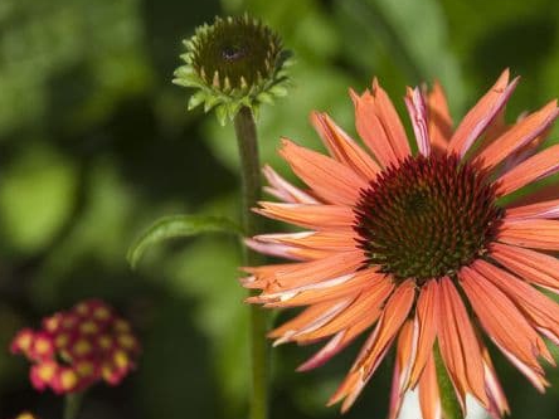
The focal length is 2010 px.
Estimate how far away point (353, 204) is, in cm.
50.0
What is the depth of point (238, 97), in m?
0.466
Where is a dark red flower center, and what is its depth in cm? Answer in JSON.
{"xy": [427, 217], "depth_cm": 49.8}
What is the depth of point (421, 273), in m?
0.492
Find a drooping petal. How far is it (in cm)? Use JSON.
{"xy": [461, 346], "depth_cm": 47.3}
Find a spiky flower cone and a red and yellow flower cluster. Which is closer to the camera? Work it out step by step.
Spiky flower cone: at (233, 66), depth ~ 46.7 cm
Red and yellow flower cluster: at (78, 349), depth ~ 54.4 cm
Compare the depths: 46.7 < 54.4
Closer to the camera: spiky flower cone
